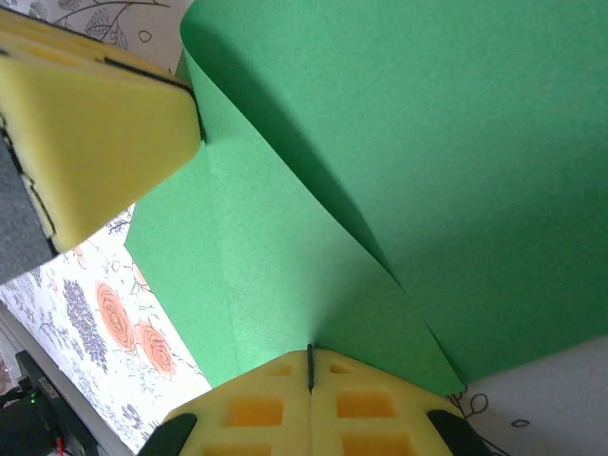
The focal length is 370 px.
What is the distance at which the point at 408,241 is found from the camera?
0.066 meters

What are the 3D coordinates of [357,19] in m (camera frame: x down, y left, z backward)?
(-0.035, -0.008, -0.061)

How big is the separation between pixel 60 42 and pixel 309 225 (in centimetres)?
6.9

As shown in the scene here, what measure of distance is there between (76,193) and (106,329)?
0.162 meters

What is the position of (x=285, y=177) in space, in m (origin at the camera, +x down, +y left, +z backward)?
(-0.011, 0.005, -0.080)

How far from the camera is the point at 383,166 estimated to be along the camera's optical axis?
6.6cm

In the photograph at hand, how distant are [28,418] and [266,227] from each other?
40.9 cm

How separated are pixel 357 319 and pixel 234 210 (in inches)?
1.59

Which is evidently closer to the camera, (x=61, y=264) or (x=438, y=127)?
(x=438, y=127)

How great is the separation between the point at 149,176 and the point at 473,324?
0.231 ft

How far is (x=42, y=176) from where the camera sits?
0.207 feet

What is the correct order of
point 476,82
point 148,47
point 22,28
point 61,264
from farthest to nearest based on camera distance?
point 61,264
point 148,47
point 22,28
point 476,82

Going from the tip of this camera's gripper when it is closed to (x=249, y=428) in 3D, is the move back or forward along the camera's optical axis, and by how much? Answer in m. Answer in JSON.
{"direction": "back", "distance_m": 0.034}

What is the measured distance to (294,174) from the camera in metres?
0.078

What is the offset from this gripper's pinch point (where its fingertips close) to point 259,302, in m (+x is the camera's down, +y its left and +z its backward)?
(-0.016, 0.014, -0.005)

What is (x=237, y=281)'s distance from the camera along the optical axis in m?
0.102

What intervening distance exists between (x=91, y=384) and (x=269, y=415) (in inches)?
9.92

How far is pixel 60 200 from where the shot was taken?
2.61 inches

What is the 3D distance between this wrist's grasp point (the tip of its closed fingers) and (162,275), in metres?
0.069

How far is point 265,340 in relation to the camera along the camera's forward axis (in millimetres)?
101

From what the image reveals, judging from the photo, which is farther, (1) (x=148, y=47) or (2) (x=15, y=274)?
(1) (x=148, y=47)

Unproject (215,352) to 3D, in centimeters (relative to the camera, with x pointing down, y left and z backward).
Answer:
(4.2, 3.1, -12.5)

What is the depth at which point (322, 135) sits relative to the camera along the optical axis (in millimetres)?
72

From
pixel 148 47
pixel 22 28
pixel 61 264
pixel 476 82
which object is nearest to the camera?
pixel 476 82

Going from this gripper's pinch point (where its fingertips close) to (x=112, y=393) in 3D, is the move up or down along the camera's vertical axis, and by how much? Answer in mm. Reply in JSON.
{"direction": "down", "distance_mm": 70}

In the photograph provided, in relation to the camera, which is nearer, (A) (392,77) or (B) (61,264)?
(A) (392,77)

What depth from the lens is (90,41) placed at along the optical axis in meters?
0.095
